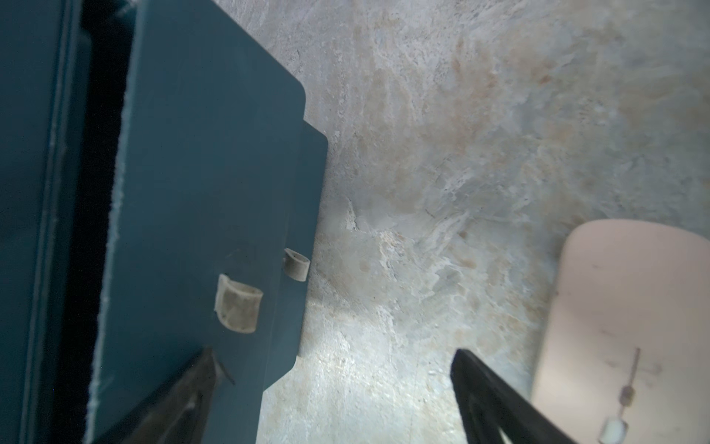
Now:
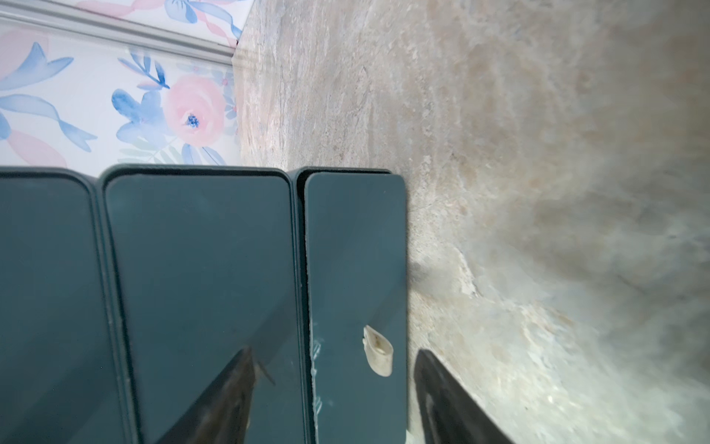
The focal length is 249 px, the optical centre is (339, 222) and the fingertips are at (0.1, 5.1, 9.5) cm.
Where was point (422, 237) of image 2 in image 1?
[324, 190]
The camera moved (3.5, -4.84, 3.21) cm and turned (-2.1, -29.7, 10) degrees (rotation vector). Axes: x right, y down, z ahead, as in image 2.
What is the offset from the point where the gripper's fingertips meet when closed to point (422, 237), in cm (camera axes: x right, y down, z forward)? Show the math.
Same point in image 1: (324, 190)
Lens distortion: small
With the camera's turn undone = (324, 190) rotated by (2.1, 29.7, -10) degrees = (454, 168)
Shift in y = 168 - 237 = -69 px
Pixels from centre = 168 - 222 = -54 px
Depth = (focal length · move down - pixels from centre · move ahead) / shift = (249 · (-4.84) - (-54) · 3.21) / (-69) = (-1205.16 - (-173.34)) / (-69) = -1031.82 / (-69) = 15.0 cm
Right of the camera = (x - centre x) · depth / focal length = (422 - 339) · 15.0 / 249 = 5.0 cm
Down from the camera = (y - centre y) · depth / focal length = (237 - 222) · 15.0 / 249 = 0.9 cm
From the fingertips = (right, down, depth) - fingertips = (5.0, 0.9, 15.0) - (0.1, 5.1, 9.5) = (4.9, -4.2, 5.5) cm
Would closing now pinch that exact spot? no
